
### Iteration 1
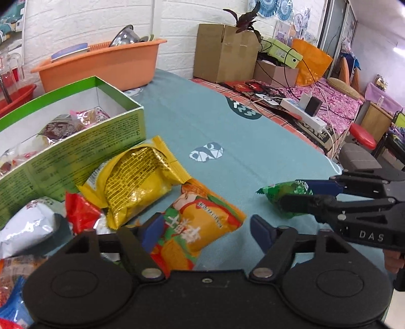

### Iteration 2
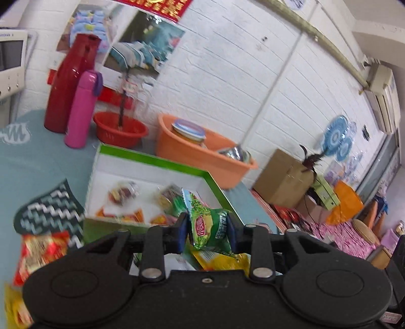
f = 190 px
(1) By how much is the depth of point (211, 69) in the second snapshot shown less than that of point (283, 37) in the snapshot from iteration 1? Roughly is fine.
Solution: 362 millimeters
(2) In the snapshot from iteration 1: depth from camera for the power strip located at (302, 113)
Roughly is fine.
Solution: 562 millimeters
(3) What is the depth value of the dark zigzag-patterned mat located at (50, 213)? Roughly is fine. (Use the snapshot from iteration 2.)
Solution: 218 millimeters
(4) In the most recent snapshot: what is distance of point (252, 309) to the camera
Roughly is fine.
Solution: 44 millimeters
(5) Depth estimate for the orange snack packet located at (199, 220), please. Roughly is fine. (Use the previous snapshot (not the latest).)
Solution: 138 millimeters
